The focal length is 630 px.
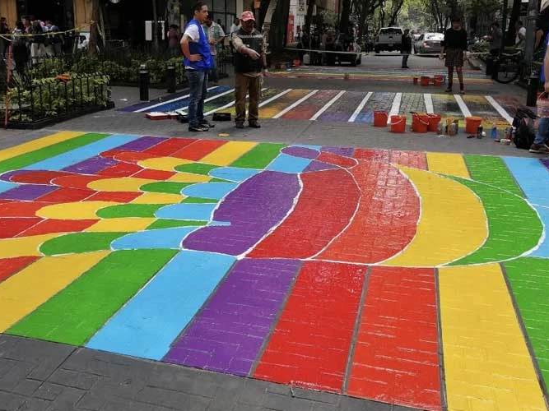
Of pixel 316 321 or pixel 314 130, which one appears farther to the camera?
pixel 314 130

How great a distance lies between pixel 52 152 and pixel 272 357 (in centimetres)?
673

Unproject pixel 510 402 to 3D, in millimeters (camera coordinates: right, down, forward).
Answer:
(1258, 1051, 3418)

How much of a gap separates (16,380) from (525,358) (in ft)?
9.80

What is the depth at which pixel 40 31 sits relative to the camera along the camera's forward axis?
74.2 feet

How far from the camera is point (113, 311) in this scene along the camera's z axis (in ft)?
14.2

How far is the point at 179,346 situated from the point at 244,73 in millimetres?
7773

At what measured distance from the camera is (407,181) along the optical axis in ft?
26.3

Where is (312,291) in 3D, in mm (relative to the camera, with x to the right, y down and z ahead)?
(283, 647, 4746)

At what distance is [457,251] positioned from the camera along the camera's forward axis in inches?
223

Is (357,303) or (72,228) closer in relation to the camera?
(357,303)

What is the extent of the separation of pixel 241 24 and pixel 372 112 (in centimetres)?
420

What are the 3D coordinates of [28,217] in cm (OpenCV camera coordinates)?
(-252, 12, 633)

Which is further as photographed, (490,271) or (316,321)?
(490,271)

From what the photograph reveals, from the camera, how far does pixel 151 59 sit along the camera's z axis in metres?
18.1

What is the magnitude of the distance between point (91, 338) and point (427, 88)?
16047 millimetres

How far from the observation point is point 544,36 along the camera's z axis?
25.9 meters

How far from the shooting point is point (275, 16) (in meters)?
25.5

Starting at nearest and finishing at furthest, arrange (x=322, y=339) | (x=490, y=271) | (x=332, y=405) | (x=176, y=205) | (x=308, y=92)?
1. (x=332, y=405)
2. (x=322, y=339)
3. (x=490, y=271)
4. (x=176, y=205)
5. (x=308, y=92)

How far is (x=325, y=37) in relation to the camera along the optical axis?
96.1ft

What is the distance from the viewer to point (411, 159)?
30.1 ft

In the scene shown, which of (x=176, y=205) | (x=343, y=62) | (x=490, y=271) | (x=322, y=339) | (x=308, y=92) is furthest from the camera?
(x=343, y=62)

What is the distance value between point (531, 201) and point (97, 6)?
15969 millimetres
